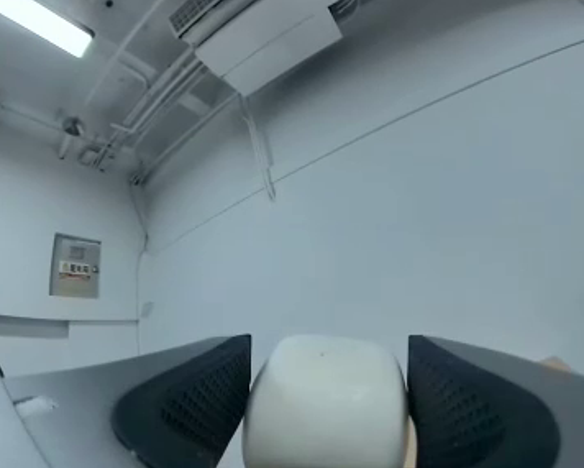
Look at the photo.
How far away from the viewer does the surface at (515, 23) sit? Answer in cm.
About 78.7 cm.
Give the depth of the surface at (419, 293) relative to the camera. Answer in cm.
About 98.0 cm.
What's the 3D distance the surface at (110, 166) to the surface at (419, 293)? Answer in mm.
About 2809 mm.
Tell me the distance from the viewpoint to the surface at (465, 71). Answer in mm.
About 964 mm.
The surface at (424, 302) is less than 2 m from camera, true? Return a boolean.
True
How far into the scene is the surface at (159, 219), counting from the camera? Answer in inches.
About 90.0 in.
